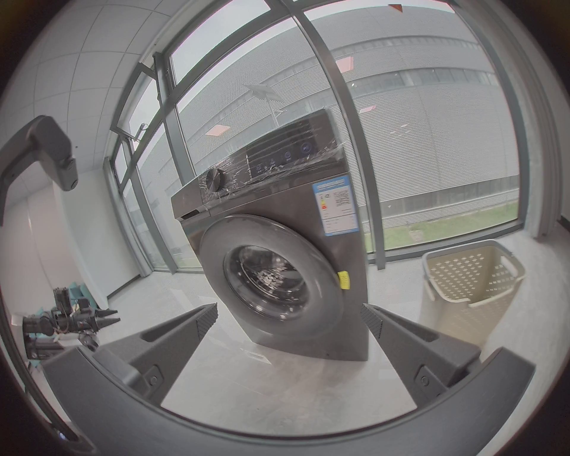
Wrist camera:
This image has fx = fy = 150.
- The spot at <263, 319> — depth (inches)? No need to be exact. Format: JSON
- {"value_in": 21}
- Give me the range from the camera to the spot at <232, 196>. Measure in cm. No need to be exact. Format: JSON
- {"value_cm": 35}
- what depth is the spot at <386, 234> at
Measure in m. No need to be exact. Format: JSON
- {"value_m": 0.95}
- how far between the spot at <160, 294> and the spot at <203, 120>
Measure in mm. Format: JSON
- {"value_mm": 2118}
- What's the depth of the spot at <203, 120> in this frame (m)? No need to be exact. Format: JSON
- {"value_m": 1.10}
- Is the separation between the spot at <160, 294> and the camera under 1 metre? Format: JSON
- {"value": false}
